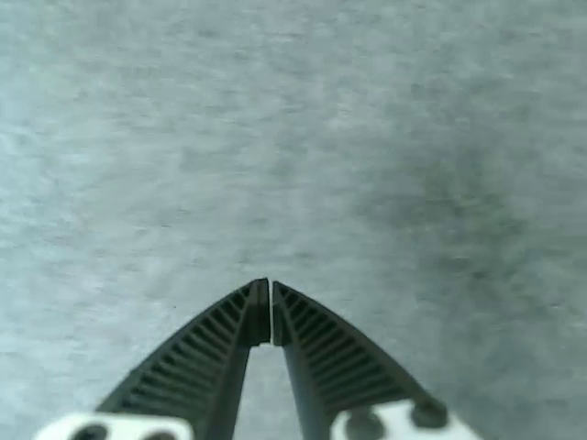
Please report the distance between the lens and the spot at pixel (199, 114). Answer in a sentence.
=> The photo places the spot at pixel (199, 114) at a depth of 31.1 centimetres.
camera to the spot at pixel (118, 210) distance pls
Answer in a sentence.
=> From the viewpoint of this photo, the spot at pixel (118, 210) is 30.6 centimetres away.
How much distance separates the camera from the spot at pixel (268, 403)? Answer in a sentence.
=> Relative to the camera, the spot at pixel (268, 403) sits at a depth of 27.8 centimetres.
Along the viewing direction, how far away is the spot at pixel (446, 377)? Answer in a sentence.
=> The photo places the spot at pixel (446, 377) at a depth of 27.3 centimetres.
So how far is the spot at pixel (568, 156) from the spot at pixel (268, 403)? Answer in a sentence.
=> The direct distance between the spot at pixel (568, 156) and the spot at pixel (268, 403) works out to 26.5 centimetres.
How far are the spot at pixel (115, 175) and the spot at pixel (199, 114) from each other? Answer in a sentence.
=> The distance of the spot at pixel (115, 175) from the spot at pixel (199, 114) is about 7.8 centimetres.
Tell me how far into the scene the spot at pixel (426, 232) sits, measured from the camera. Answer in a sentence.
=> The spot at pixel (426, 232) has a depth from the camera of 28.6 centimetres.
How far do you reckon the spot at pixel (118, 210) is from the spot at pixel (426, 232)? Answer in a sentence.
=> The distance separating the spot at pixel (118, 210) and the spot at pixel (426, 232) is roughly 22.2 centimetres.
